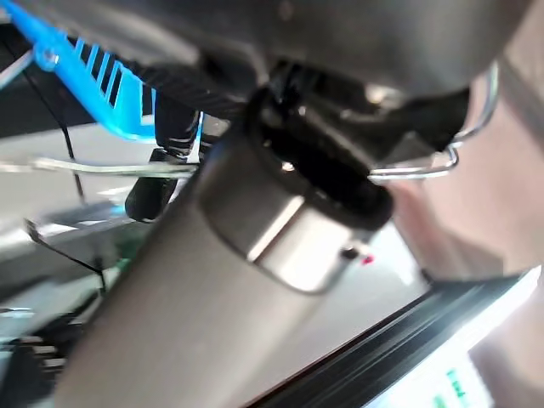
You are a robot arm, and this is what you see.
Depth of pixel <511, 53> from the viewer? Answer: 56.5 cm
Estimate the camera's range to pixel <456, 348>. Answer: 39.0 cm
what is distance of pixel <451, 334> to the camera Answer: 39.7 cm
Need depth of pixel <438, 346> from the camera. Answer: 38.4 cm
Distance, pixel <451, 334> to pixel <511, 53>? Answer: 64.4 cm
